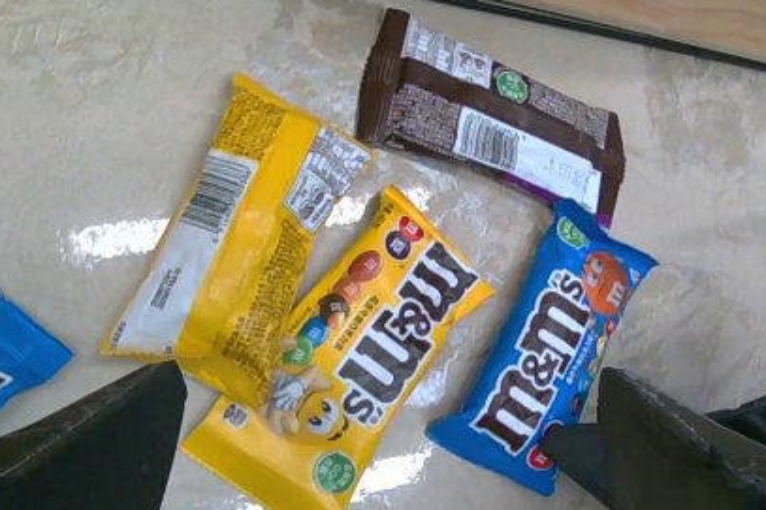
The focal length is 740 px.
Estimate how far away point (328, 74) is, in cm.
31.4
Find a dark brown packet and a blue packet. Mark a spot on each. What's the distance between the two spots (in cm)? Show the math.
Dark brown packet: pixel (413, 98), depth ≈ 31.5 cm
Blue packet: pixel (531, 388), depth ≈ 31.6 cm
Gap across the image ≈ 13.4 cm
Depth gap = 31.6 − 31.5 = 0.1 cm
Straight-line distance = √(gap across the image² + depth gap²) = √(13.4² + 0.1²) = 13.4 cm
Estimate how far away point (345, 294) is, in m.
0.29
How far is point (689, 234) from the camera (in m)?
0.40
